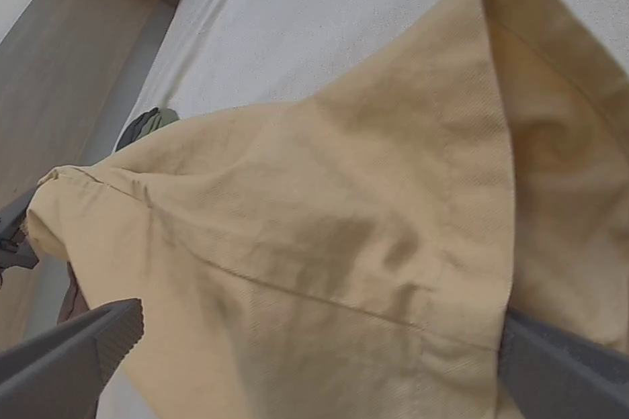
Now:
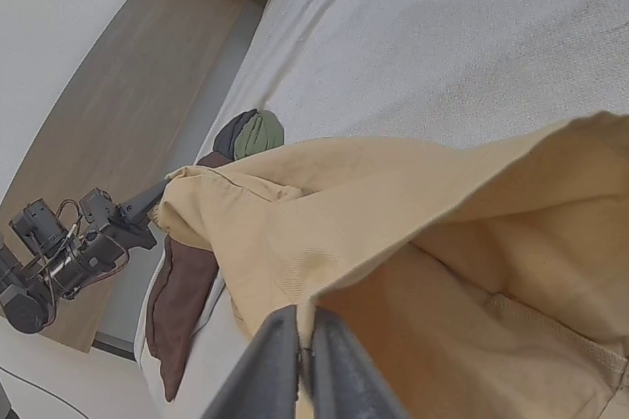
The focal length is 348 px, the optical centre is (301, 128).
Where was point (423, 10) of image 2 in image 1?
out of view
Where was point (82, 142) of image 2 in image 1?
out of view
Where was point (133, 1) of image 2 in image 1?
[37, 4]
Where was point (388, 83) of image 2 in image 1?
[281, 55]
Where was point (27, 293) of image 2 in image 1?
out of view
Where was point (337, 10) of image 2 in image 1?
out of view
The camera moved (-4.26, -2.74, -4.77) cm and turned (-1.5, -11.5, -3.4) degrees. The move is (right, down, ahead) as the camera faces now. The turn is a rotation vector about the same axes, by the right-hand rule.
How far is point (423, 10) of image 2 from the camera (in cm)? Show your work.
In image 1: out of view, so can't triangulate
Depth: about 36.7 cm
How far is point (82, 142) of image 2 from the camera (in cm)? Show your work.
In image 1: out of view, so can't triangulate
Depth: about 94.7 cm
